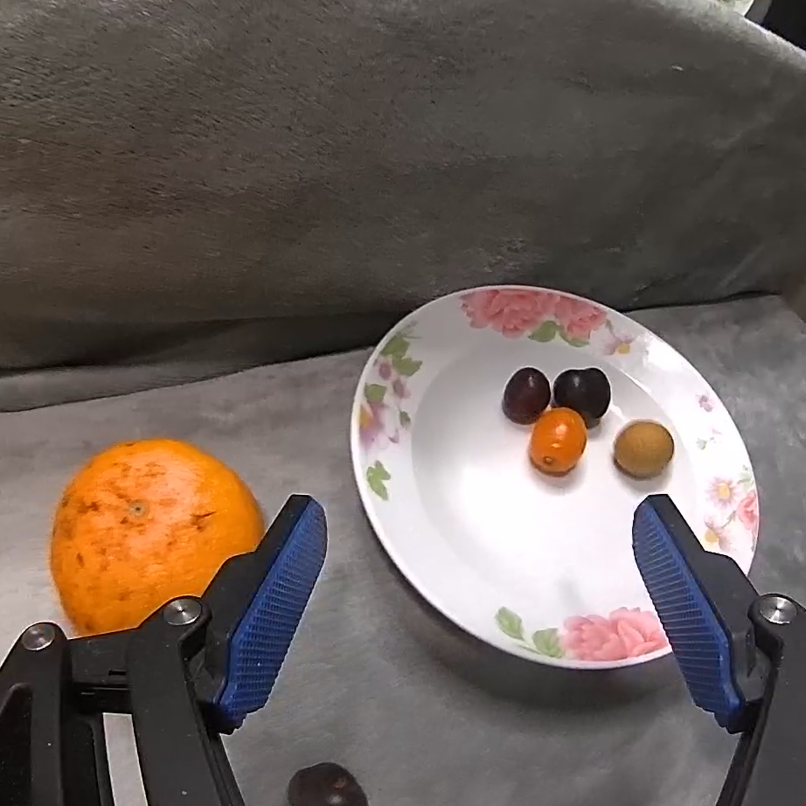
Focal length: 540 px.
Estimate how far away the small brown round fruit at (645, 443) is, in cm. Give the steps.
Actual size ≈ 2.7 cm
Edges: (630, 475), (657, 422)
Apparent size = sqrt((657 - 630)^2 + (475 - 422)^2) = 59 px
Depth = focal length * actual size / apparent size = 540 * 2.7 / 59 = 24.7 cm
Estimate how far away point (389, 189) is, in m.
0.184
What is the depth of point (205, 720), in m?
0.055
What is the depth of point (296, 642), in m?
0.158
